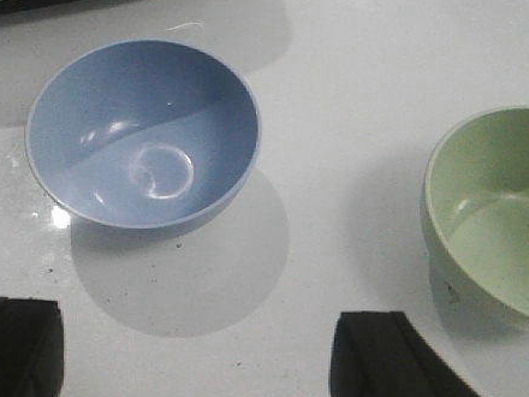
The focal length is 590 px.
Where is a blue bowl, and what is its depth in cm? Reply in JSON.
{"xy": [142, 131], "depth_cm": 39.5}
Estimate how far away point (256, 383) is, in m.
0.323
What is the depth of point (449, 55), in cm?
43.9
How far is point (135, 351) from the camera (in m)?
0.331
